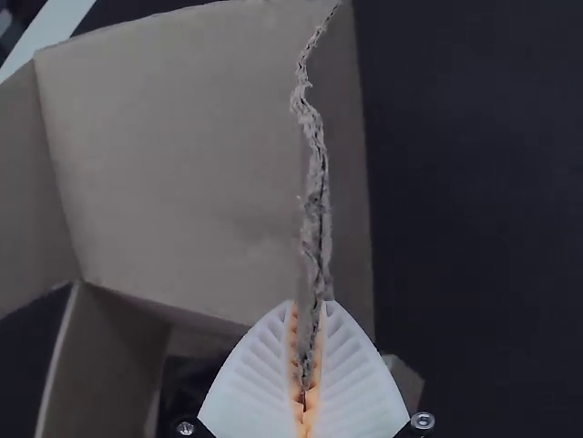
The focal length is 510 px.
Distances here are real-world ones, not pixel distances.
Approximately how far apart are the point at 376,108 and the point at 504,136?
9.5 cm

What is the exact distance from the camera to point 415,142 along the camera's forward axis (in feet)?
1.044

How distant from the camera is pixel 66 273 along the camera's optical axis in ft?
0.837

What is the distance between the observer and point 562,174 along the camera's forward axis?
10.52 inches

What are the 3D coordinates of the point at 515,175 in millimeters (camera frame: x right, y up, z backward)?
(133, 33, -281)

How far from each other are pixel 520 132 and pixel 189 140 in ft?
0.688

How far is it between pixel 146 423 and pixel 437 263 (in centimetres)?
21.4

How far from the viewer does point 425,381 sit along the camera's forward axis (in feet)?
0.826

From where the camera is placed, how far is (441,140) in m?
0.311

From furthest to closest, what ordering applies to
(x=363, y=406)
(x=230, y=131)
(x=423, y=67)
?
(x=423, y=67) > (x=230, y=131) > (x=363, y=406)

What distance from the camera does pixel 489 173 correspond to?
0.944 feet

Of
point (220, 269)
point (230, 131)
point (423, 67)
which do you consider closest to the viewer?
point (230, 131)

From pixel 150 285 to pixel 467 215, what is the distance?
0.182 meters

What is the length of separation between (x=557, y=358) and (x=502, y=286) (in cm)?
5.5

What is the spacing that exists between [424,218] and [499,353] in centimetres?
9.5

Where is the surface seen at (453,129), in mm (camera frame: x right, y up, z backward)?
(102, 66, -311)

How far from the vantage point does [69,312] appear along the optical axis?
9.53 inches

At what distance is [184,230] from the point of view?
0.219 metres

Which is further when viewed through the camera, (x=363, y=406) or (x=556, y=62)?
(x=556, y=62)

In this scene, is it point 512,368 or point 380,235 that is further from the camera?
point 380,235

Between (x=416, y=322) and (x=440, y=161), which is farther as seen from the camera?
(x=440, y=161)

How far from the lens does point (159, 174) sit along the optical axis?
216mm

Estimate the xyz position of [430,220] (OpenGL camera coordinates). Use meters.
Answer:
(0.079, 0.006, -0.291)
